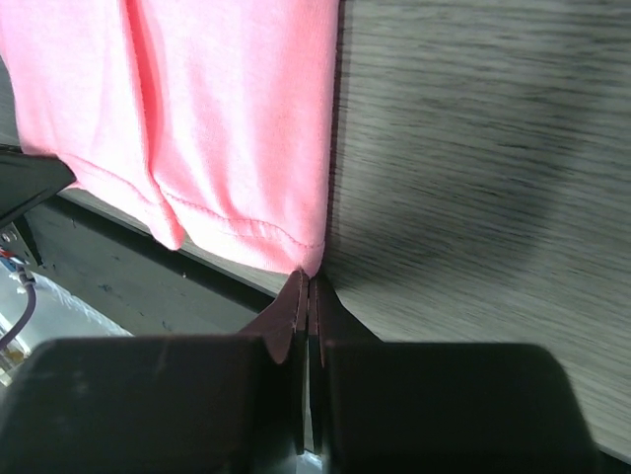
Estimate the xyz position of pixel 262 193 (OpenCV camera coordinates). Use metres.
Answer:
(-0.018, -0.014, 0.129)

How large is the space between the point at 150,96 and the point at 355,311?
0.109 metres

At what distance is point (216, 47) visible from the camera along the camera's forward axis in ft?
0.367

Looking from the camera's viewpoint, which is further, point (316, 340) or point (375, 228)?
point (375, 228)

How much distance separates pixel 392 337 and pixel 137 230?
0.158m

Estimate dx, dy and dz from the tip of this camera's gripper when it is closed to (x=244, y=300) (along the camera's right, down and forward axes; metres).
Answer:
(-0.033, 0.014, 0.042)

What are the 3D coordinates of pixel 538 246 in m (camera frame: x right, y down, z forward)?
(0.056, 0.002, 0.096)

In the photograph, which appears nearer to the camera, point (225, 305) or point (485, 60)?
point (485, 60)

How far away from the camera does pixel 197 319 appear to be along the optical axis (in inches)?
8.94

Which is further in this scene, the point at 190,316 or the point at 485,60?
the point at 190,316

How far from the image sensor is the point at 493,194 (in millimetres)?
95

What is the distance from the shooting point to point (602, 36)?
0.069 m

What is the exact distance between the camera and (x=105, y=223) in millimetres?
240

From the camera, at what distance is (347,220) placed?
0.414 ft

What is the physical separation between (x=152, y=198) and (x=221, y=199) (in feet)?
0.141

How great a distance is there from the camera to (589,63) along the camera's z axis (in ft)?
0.237

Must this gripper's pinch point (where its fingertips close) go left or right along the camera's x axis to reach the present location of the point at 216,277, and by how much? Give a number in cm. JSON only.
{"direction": "left", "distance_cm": 4.9}

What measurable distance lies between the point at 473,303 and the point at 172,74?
121 mm

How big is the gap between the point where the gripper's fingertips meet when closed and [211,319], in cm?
9.3

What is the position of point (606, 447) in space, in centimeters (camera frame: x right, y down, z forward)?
(9.0, 6.5, 11.8)

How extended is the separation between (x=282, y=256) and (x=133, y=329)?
0.704 feet

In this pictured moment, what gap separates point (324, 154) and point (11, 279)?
0.512m

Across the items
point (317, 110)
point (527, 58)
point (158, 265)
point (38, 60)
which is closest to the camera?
point (527, 58)

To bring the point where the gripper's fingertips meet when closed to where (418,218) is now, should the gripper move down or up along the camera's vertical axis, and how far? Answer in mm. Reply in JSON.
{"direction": "up", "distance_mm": 23}

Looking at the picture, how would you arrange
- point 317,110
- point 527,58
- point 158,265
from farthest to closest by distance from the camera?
point 158,265, point 317,110, point 527,58

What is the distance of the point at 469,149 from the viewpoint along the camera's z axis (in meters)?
0.093

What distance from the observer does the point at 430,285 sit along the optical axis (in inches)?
4.80
